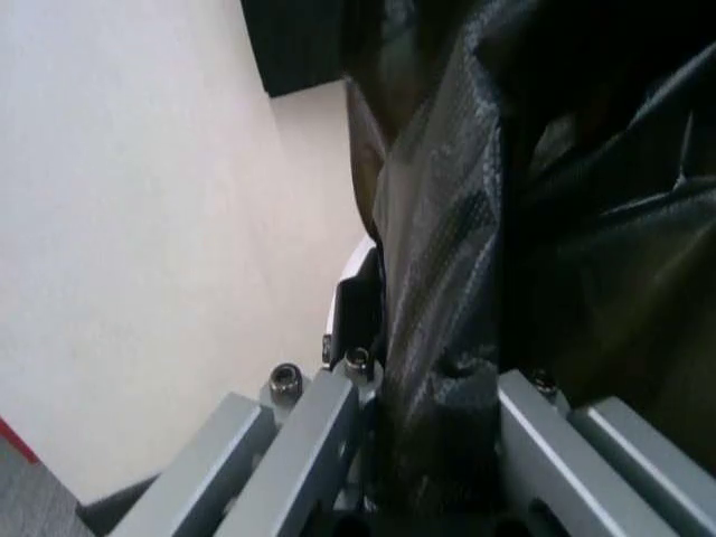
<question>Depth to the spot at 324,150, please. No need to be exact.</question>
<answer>39 cm</answer>
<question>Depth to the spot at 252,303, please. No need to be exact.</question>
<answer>45 cm</answer>
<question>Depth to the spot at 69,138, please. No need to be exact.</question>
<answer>33 cm</answer>
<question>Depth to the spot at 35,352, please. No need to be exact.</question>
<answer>41 cm</answer>
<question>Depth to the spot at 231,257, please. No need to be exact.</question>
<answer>42 cm</answer>
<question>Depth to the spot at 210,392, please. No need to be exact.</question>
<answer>50 cm</answer>
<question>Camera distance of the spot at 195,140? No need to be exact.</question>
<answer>36 cm</answer>
